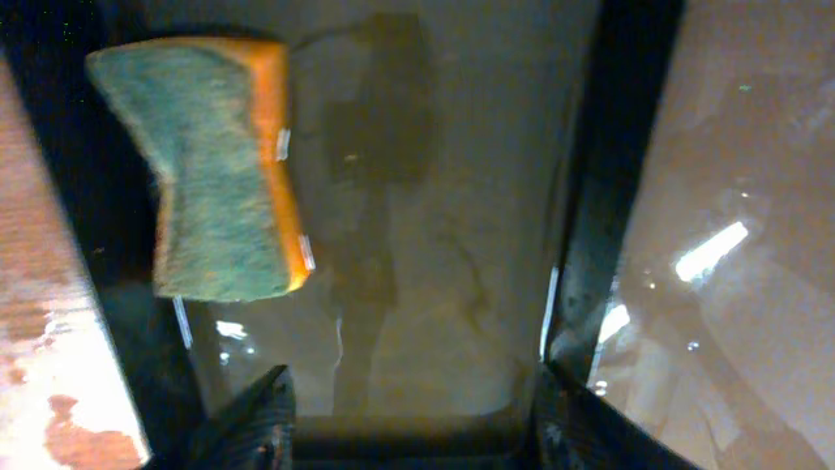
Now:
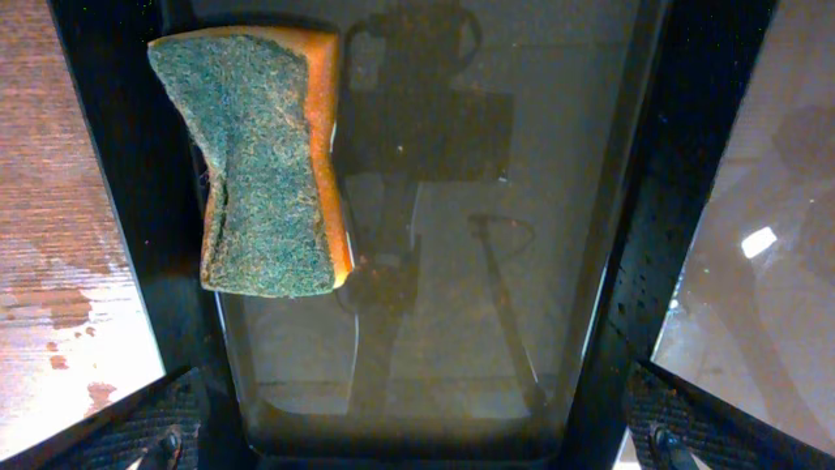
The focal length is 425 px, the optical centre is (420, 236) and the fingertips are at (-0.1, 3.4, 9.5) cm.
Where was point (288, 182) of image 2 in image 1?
[240, 187]
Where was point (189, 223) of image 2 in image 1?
[146, 233]
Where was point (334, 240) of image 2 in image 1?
[289, 244]
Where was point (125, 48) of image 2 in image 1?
[67, 60]
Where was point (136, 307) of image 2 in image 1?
[95, 315]
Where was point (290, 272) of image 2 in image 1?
[245, 275]
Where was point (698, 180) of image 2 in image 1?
[627, 178]
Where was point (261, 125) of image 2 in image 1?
[210, 133]
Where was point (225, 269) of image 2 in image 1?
[180, 274]
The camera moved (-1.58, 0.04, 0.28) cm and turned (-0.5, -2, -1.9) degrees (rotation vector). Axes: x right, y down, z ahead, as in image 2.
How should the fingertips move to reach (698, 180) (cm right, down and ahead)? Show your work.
Match in image 1: (627, 178)
Lens distortion: small
Without the rotation = (627, 178) rotated by (0.5, 2, 1.9) degrees = (648, 180)
Shift in x = 648 - 698 = -50 px
Pixels from centre = 648 - 420 = 228 px
Depth = (focal length × move right - pixels from centre × move ahead) / shift = (425 × (-1.58) - 228 × 0.28) / (-50) = (-671.5 - 63.84) / (-50) = -735.34 / (-50) = 14.7 cm
Right of the camera = (x - centre x) × depth / focal length = (698 - 420) × 14.7 / 425 = 9.6 cm
Down from the camera = (y - centre y) × depth / focal length = (180 - 236) × 14.7 / 425 = -1.9 cm
Offset = (right, down, depth) - fingertips = (9.6, -1.9, 14.7) - (-0.1, 3.4, 9.5) = (9.7, -5.3, 5.2) cm
Between the fingers? no
